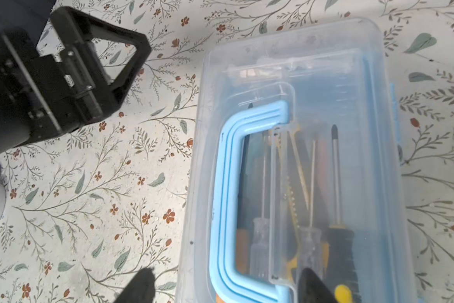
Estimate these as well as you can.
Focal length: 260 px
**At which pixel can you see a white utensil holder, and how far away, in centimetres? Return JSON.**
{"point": null, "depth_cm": null}

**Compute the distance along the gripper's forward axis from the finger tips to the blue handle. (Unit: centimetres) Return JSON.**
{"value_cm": 7.8}

